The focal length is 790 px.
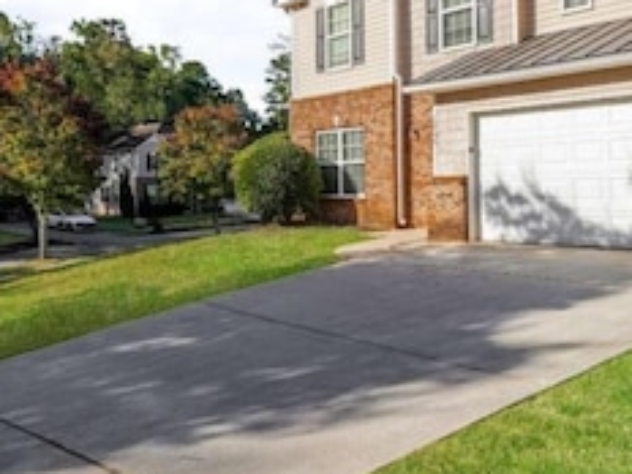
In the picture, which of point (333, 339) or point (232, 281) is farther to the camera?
point (232, 281)

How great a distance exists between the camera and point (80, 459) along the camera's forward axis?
555cm

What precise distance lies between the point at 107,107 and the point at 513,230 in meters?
50.6

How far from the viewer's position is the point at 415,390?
6.18 metres

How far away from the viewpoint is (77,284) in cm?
1396

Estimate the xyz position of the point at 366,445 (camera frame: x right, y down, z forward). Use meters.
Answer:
(0.35, 1.32, 5.20)

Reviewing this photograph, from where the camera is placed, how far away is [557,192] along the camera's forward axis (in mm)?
12681

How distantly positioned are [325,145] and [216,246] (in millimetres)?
4571

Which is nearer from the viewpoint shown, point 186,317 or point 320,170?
point 186,317

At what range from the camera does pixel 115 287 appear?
1277 cm

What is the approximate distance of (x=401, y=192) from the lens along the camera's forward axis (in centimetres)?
1688

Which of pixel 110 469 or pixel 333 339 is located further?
pixel 333 339

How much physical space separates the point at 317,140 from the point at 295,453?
14.6 meters

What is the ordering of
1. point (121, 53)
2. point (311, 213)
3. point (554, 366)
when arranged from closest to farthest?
1. point (554, 366)
2. point (311, 213)
3. point (121, 53)

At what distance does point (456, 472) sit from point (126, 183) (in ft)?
151

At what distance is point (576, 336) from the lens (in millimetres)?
7149

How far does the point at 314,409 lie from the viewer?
603cm

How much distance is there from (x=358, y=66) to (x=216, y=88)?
191ft

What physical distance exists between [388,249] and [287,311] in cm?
464

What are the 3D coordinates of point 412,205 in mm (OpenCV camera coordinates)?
(2137, -712, 16838)

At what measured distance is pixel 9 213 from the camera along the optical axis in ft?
157

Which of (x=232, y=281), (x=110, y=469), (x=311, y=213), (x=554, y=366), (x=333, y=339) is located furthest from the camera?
(x=311, y=213)

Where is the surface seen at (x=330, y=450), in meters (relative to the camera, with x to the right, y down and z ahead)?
(0.12, 1.34, 5.19)
